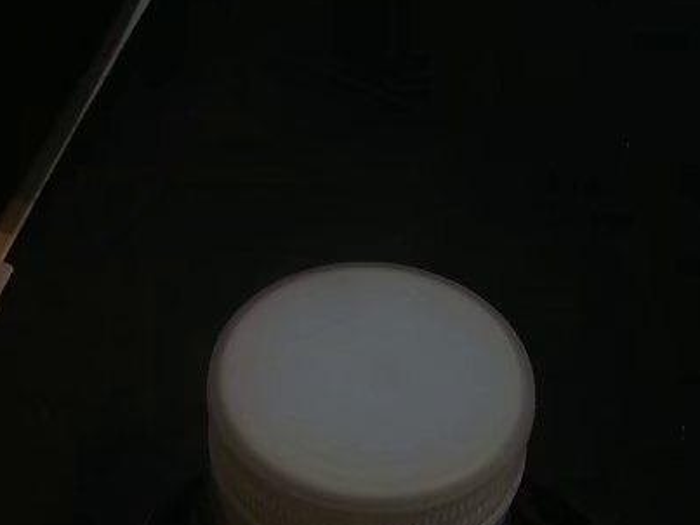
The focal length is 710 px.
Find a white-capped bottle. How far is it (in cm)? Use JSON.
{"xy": [367, 444], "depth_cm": 6.8}
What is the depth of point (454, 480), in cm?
6.6
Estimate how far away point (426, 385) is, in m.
0.073
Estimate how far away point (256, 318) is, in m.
0.081
